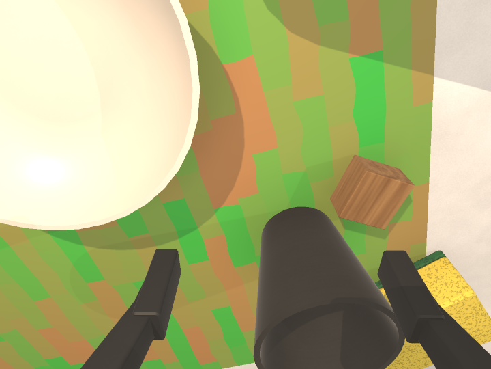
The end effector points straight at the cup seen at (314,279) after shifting 19 millimetres right and 33 millimetres down.
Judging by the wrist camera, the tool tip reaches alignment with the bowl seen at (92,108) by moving up.
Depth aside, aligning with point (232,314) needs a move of 24 millimetres left and 146 millimetres down.
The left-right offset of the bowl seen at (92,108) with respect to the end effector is 94 millimetres left.
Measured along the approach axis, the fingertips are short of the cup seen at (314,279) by 23 millimetres.
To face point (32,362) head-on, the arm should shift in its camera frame down.
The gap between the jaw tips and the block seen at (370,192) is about 96 millimetres.
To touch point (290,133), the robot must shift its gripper 13 millimetres right, 12 millimetres up and 93 millimetres forward.
